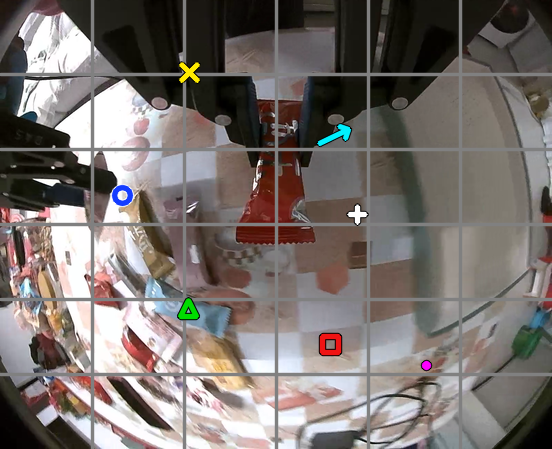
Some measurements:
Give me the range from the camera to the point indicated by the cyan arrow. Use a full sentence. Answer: The estimated depth of the point indicated by the cyan arrow from the camera is 0.195 meters.
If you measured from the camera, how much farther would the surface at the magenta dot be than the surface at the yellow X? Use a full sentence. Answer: The camera's distance to the surface at the magenta dot is greater than its distance to the surface at the yellow X by 0.135 meters.
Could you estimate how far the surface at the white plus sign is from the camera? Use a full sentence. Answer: The distance between the camera and the surface at the white plus sign comes out to 0.197 meters.
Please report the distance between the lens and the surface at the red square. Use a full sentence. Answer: The distance between the camera and the surface at the red square comes out to 0.199 meters.
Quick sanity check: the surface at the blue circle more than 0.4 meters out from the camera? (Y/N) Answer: N
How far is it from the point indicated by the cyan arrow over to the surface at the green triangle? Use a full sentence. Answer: Taking depth into account, the point indicated by the cyan arrow and the surface at the green triangle are 0.261 meters apart.
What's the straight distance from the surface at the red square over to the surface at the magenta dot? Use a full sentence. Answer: A straight line from the surface at the red square to the surface at the magenta dot would be 0.166 meters long.
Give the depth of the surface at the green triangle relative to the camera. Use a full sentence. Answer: Measured from the camera, the surface at the green triangle is 0.210 meters away.
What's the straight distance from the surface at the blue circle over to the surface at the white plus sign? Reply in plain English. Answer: Straight-line distance, the surface at the blue circle to the surface at the white plus sign: 0.288 meters.
